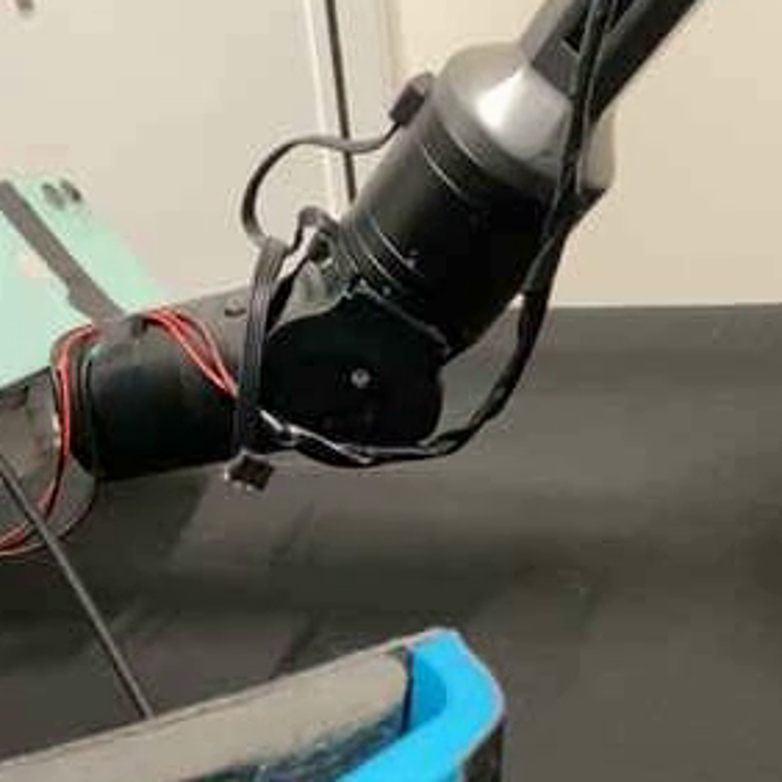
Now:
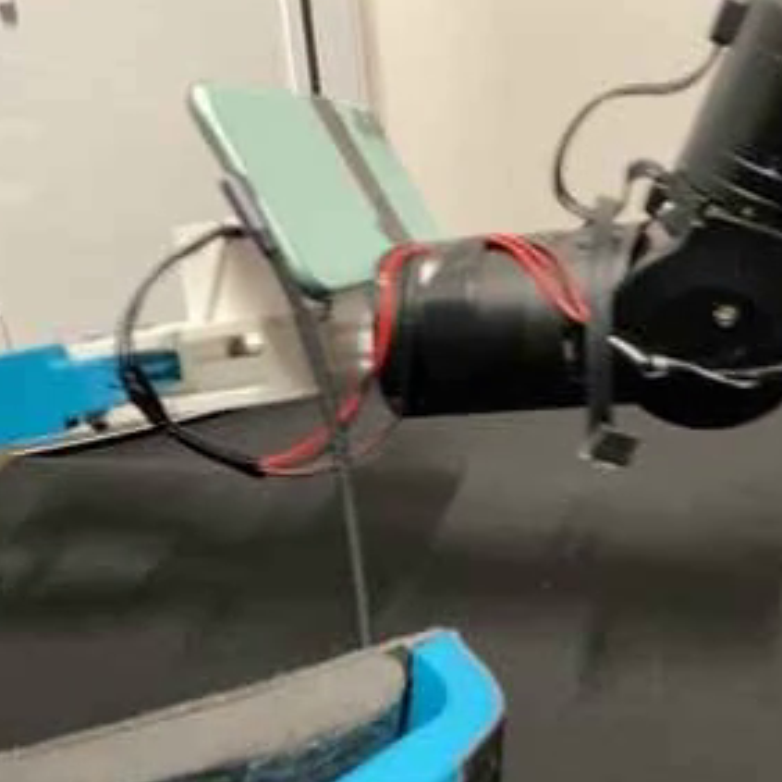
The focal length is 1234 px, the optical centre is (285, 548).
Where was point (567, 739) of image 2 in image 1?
[611, 749]
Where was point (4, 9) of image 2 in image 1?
out of view
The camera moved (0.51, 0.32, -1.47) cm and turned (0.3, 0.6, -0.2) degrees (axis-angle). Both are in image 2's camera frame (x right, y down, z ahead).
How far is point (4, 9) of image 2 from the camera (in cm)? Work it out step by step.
Same point in image 1: out of view, so can't triangulate
Depth by eye ≈ 59.8 cm
